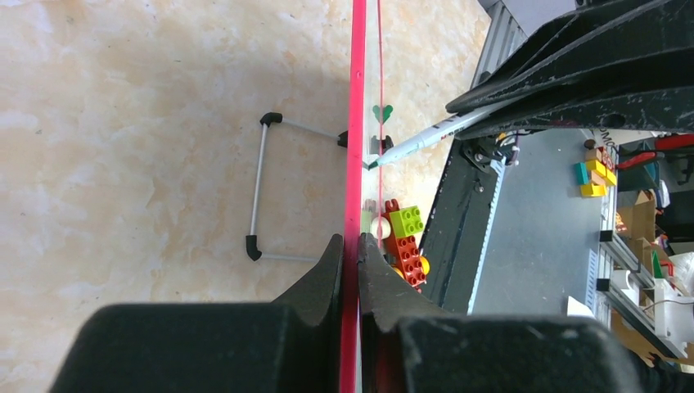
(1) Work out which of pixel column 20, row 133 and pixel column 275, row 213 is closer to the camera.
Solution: Pixel column 20, row 133.
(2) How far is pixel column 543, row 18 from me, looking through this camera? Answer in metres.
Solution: Roughly 0.746 meters.
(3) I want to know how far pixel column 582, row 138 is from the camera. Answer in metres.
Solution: Roughly 0.871 meters.
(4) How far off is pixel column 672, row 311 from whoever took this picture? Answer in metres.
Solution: Roughly 0.900 meters.
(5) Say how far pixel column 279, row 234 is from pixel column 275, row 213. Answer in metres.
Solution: Roughly 0.023 meters.
